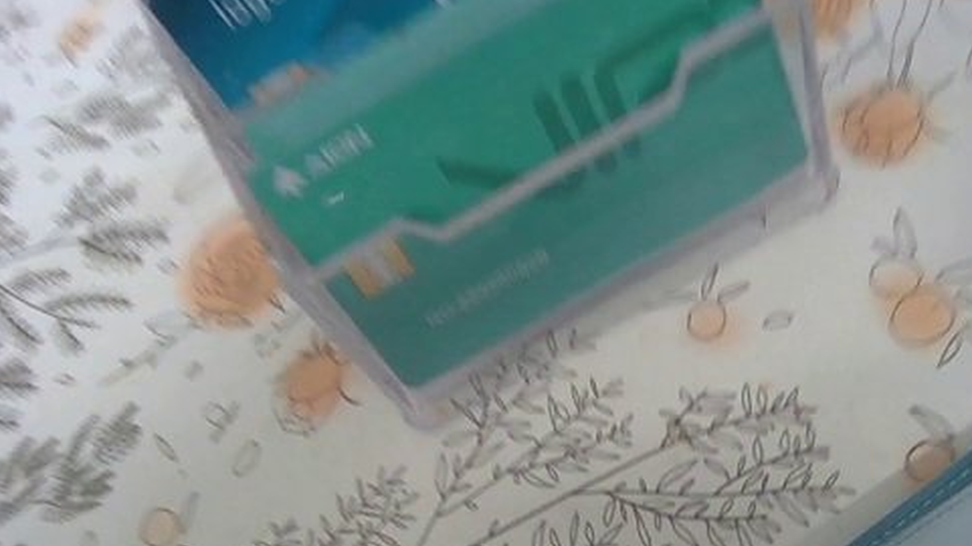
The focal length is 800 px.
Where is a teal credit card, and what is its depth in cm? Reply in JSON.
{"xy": [625, 47], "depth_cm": 14.1}
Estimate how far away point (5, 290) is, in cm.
20.9
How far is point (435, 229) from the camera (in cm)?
14.8
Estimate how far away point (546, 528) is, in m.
0.165
